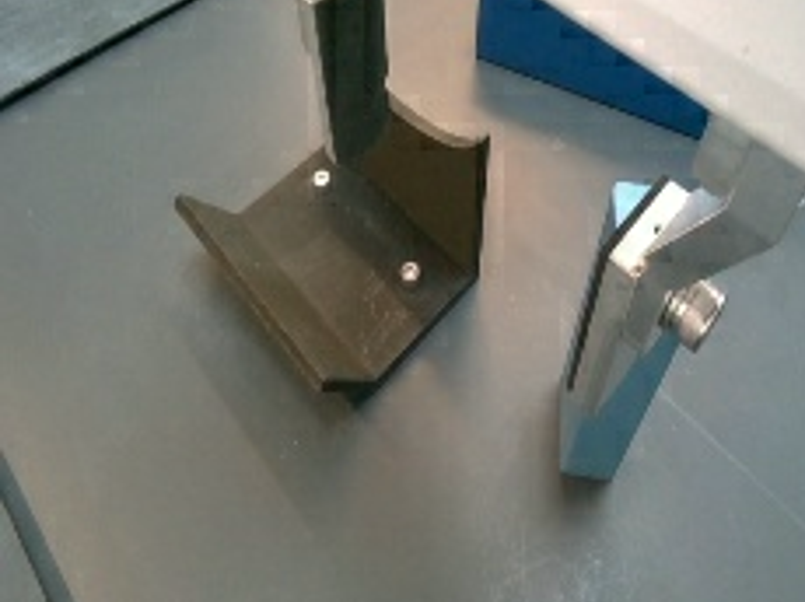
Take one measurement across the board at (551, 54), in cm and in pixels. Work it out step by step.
Real span ≈ 14.7 cm
Edge pixels: (480, 10), (679, 134)
Span in pixels = √((679 - 480)² + (134 - 10)²) = 234 px
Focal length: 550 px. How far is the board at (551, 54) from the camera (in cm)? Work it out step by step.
Distance = focal length · real span / span in pixels = 550 · 14.7 / 234 = 34.6 cm
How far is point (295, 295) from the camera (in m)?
0.28
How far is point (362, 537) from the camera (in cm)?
24.1
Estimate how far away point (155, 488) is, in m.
0.25
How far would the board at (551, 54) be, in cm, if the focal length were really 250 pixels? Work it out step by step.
Distance = focal length · real span / span in pixels = 250 · 14.7 / 234 = 15.7 cm
